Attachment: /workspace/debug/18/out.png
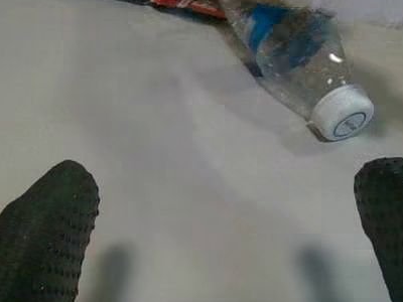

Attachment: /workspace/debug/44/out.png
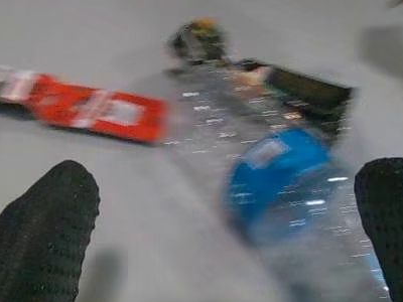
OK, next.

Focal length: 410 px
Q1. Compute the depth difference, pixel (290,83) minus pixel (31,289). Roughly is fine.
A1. In this image, pixel (290,83) is behind pixel (31,289) by roughly 227mm.

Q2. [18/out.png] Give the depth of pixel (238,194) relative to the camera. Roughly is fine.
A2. In camera coordinates, pixel (238,194) has a depth of 196mm.

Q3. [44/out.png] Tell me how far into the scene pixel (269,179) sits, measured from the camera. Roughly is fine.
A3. The image puts pixel (269,179) at a depth of 178mm.

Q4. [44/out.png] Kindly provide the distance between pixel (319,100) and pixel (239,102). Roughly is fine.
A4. distance from pixel (319,100) to pixel (239,102) is roughly 64mm

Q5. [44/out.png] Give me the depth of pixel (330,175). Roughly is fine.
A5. The camera sees pixel (330,175) at a depth of 179mm.

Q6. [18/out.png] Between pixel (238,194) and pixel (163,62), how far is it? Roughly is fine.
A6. The estimated distance from pixel (238,194) to pixel (163,62) is 124mm.

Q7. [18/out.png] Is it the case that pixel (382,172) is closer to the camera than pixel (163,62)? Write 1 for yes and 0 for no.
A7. 1

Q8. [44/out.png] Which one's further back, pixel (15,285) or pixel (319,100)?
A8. As for pixel (15,285) and pixel (319,100), the farther away is pixel (319,100).

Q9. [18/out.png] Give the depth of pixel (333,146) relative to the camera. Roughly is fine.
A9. From the lens, pixel (333,146) is about 235mm away.

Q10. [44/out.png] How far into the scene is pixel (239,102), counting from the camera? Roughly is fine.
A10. The z-distance from the camera to pixel (239,102) is 243mm.

